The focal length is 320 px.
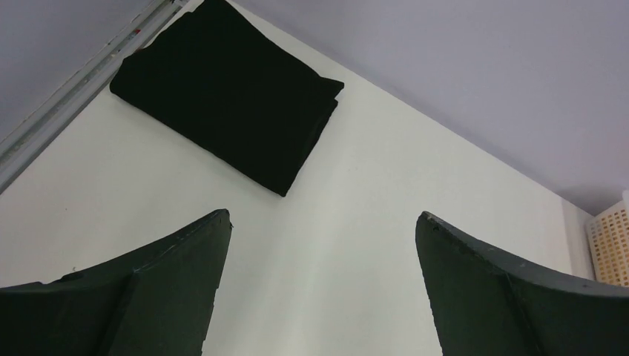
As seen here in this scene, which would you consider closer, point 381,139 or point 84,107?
point 84,107

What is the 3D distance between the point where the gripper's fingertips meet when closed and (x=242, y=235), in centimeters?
27.2

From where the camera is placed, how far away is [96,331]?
0.064 metres

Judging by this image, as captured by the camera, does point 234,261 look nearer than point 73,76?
Yes

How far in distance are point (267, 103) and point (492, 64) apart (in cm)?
39.0

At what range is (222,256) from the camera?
0.464 ft

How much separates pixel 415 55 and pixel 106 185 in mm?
515

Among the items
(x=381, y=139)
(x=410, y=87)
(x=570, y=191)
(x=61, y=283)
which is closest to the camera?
(x=61, y=283)

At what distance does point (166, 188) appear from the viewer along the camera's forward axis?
38.5cm

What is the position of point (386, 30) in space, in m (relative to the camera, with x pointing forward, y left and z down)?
(0.546, -0.113, -0.252)

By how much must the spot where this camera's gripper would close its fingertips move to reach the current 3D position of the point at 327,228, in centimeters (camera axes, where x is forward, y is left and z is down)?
(30.1, -1.1, 5.2)

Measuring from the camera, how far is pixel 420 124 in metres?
0.634

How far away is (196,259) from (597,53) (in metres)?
0.642

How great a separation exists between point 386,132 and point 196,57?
1.104 feet

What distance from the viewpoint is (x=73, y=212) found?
335 millimetres

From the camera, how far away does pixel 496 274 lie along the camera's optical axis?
79mm

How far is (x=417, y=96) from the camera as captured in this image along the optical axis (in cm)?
63.8

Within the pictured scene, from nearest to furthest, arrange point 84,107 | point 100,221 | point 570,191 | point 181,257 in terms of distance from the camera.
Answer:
point 181,257 → point 100,221 → point 84,107 → point 570,191

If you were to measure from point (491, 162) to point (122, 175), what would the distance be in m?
0.670

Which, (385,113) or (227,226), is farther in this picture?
(385,113)

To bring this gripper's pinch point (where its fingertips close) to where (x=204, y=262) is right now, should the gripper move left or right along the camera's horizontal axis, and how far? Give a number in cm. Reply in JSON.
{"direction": "left", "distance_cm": 4.3}

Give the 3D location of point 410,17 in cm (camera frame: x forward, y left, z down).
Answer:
(51.7, -14.7, -26.1)

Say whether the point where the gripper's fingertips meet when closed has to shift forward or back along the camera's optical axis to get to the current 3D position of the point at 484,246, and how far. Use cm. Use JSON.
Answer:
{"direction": "back", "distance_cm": 4.9}

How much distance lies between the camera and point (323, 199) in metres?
0.468

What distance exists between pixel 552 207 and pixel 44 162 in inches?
35.18

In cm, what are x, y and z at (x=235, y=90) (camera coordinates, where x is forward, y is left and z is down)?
(45.7, 12.1, -12.6)

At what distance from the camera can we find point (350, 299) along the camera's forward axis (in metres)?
0.419
